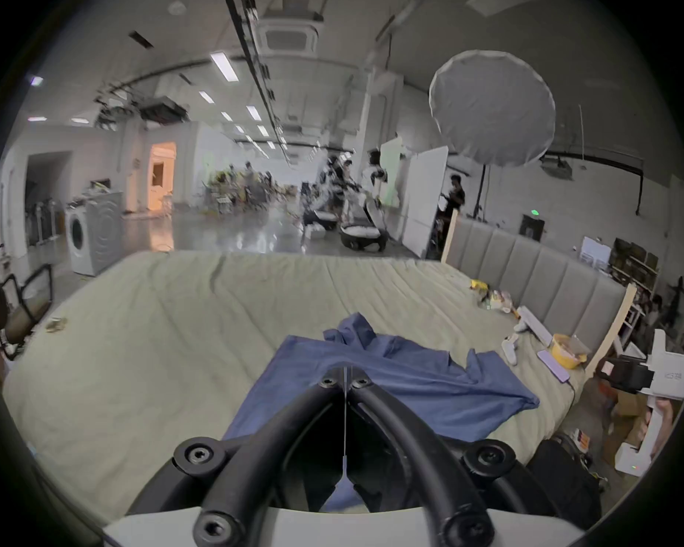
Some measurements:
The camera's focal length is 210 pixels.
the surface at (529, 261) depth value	0.735 meters
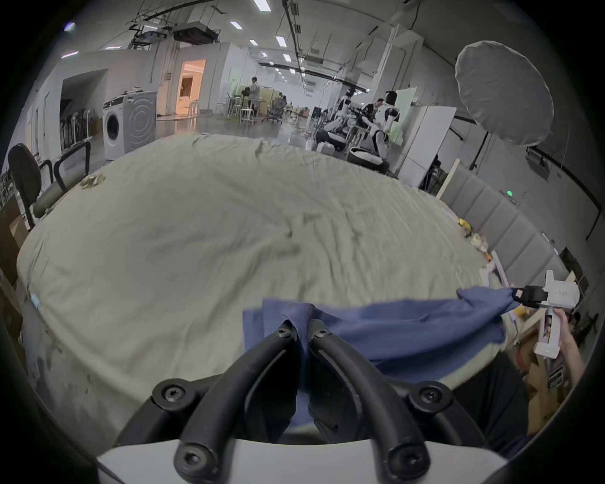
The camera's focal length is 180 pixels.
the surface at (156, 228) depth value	0.263 meters
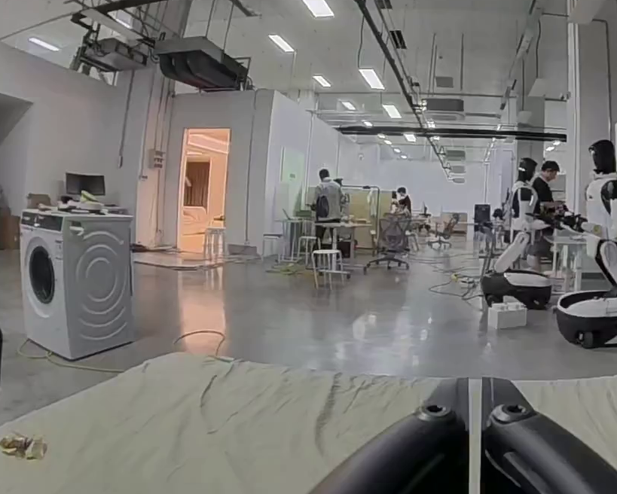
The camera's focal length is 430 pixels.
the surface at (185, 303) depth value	4.414 meters
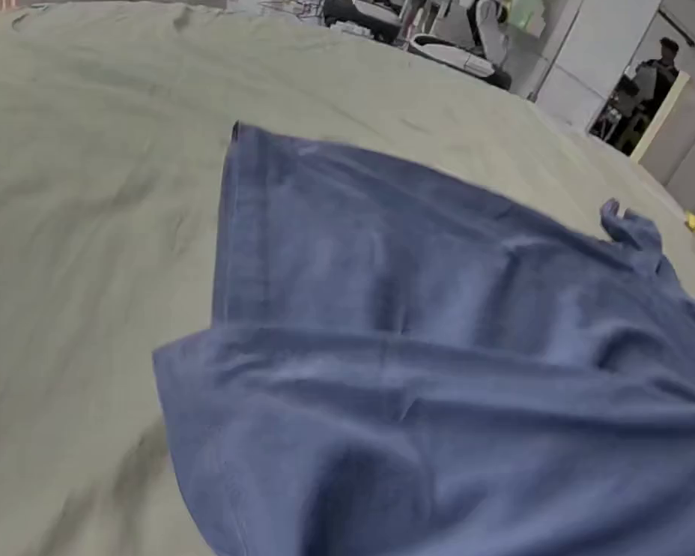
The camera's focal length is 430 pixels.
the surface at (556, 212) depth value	0.462 meters
